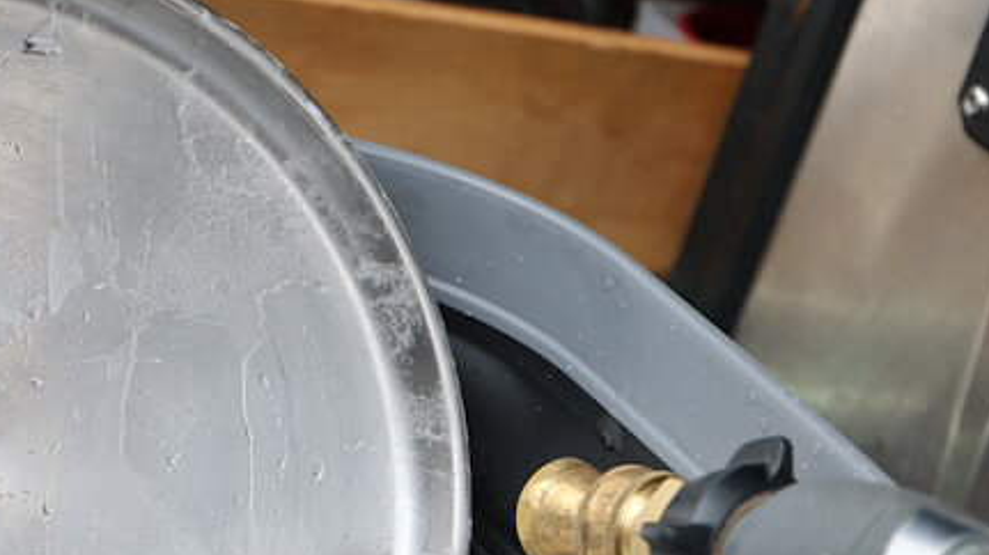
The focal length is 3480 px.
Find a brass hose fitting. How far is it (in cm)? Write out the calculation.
Location: (593, 521)
Endpoints: (515, 519), (657, 521)
Span in pixels = √((657 − 515)² + (521 − 519)²) = 142 px
Real span ≈ 3.6 cm
Depth = focal length × real span ÷ span in pixels = 3480 × 3.6 ÷ 142 = 88.2 cm
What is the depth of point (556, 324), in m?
0.96
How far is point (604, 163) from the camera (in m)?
1.16
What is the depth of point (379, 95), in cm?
110.4
